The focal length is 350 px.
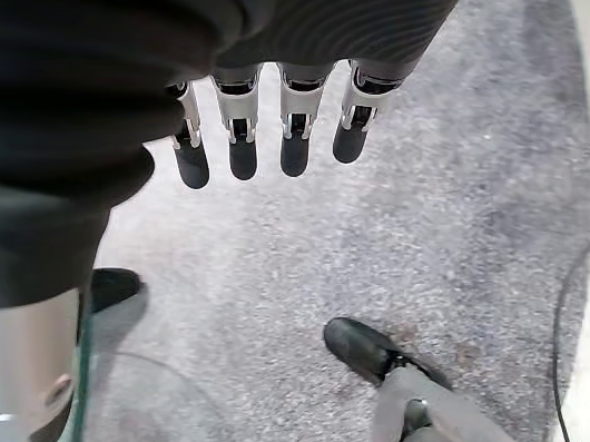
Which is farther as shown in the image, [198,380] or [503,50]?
[503,50]

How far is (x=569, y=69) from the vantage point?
68.4cm

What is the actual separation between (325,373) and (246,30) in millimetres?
582

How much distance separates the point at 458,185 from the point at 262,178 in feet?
1.164

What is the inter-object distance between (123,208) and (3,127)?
0.828 metres

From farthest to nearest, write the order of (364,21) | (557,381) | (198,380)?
(198,380), (557,381), (364,21)

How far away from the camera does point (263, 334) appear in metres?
0.613

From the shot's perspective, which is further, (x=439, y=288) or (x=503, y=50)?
(x=503, y=50)

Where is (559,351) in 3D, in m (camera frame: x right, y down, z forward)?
(0.379, 0.190, 0.533)

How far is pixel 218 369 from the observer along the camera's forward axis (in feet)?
1.997

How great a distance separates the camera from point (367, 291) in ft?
1.984

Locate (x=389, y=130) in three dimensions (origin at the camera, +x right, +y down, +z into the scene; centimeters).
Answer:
(17.5, -16.7, 70.1)

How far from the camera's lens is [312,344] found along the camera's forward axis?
0.592 meters

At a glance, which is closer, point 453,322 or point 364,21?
point 364,21

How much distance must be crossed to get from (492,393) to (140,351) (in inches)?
23.76

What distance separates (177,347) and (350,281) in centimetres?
34.8

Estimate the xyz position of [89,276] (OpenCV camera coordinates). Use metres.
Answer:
(-0.036, 0.010, 0.059)

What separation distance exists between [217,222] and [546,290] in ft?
1.850

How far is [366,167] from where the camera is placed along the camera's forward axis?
0.684 metres

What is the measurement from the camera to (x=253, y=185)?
0.722m

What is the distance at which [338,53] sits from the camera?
0.365 feet

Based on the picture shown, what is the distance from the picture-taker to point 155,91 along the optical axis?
5.7 cm

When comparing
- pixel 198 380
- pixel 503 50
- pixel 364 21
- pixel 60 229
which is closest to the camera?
pixel 60 229
